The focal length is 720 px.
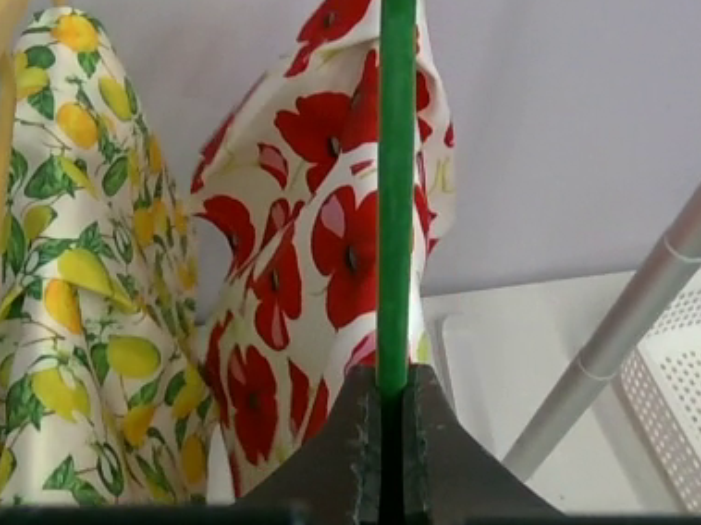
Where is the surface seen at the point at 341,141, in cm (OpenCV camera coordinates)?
(-0.4, -3.9, 23.6)

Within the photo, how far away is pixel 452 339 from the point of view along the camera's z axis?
0.661 meters

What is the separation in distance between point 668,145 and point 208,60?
0.401m

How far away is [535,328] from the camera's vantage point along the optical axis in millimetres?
692

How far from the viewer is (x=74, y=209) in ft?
0.883

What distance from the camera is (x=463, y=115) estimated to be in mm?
522

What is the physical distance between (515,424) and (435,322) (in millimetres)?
121

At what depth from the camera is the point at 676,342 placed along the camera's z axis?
0.688 metres

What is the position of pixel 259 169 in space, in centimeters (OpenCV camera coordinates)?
(-3.5, -3.5, 27.6)

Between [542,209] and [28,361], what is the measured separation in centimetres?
49.6

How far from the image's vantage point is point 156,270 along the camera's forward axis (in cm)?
33.6

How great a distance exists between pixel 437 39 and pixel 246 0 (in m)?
0.125

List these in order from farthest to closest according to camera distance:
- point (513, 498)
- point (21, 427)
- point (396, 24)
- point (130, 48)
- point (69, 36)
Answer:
point (130, 48) → point (69, 36) → point (21, 427) → point (396, 24) → point (513, 498)

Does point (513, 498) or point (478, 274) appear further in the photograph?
point (478, 274)

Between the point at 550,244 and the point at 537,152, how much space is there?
14.3 centimetres

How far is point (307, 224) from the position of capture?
235mm

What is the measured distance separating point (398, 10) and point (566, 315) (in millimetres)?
639

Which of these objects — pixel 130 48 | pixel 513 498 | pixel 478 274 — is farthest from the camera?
pixel 478 274

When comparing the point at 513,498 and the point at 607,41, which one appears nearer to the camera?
the point at 513,498

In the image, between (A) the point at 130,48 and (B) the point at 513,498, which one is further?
(A) the point at 130,48

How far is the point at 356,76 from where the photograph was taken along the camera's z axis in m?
0.228

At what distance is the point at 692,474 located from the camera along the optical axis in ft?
1.813

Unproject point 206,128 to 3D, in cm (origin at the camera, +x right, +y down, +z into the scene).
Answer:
(-9.5, -8.7, 47.5)
